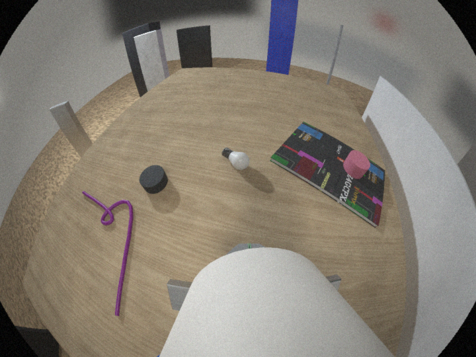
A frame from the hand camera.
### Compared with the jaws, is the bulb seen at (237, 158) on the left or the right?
Left, judging by the image.

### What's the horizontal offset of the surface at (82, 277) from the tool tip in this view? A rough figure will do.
27 centimetres left, roughly.

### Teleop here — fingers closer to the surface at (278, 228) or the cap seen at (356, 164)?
It's the surface at (278, 228).

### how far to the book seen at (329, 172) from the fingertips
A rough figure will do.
Roughly 22 centimetres.

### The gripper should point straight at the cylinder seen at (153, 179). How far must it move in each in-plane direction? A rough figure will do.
Move 15 centimetres left and 6 centimetres up to align with the cylinder seen at (153, 179).

